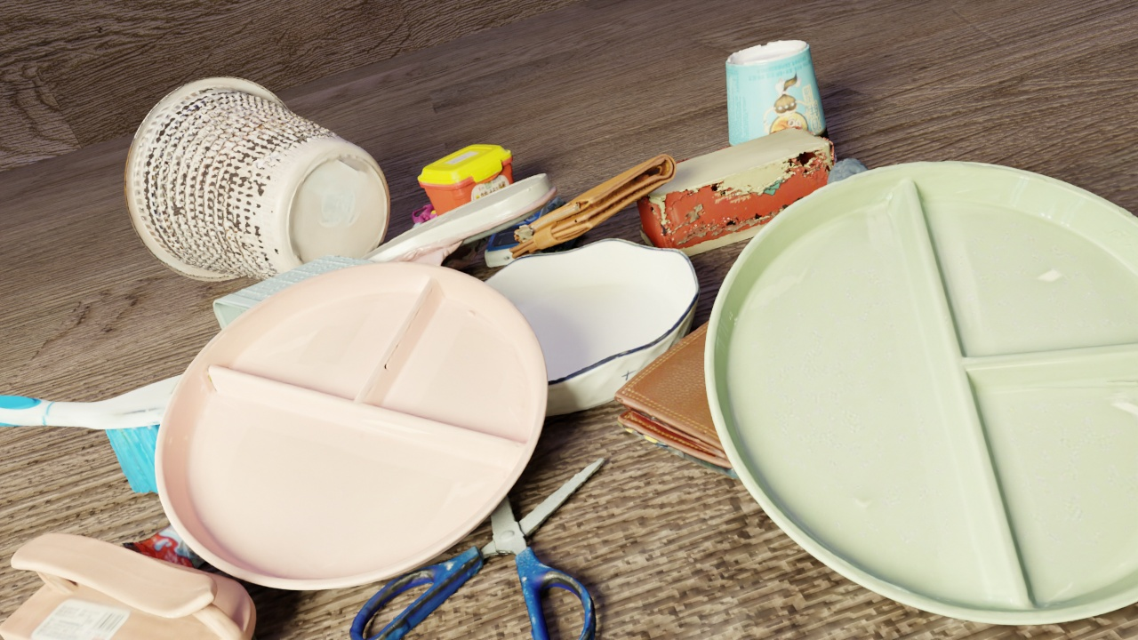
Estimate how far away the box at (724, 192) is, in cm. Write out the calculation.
Edge pixels: (640, 222), (835, 161)
True size ≈ 18.1 cm
Size in the image = √((835 − 640)² + (222 − 161)²) = 204 px
Focal length ≈ 820 px
Depth = focal length × true size ÷ size in the image = 820 × 18.1 ÷ 204 = 72.8 cm
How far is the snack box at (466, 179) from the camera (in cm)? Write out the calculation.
Edge pixels: (426, 194), (512, 156)
True size ≈ 10.3 cm
Size in the image = √((512 − 426)² + (194 − 156)²) = 94 px
Depth = focal length × true size ÷ size in the image = 820 × 10.3 ÷ 94 = 89.9 cm
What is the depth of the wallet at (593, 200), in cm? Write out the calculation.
Edge pixels: (511, 255), (675, 162)
True size ≈ 15.9 cm
Size in the image = √((675 − 511)² + (255 − 162)²) = 189 px
Depth = focal length × true size ÷ size in the image = 820 × 15.9 ÷ 189 = 69.0 cm
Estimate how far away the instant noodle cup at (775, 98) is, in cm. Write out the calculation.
Edge pixels: (775, 41), (775, 132)
True size ≈ 9.0 cm
Size in the image = 132 − 41 = 91 px
Depth = focal length × true size ÷ size in the image = 820 × 9.0 ÷ 91 = 81.1 cm
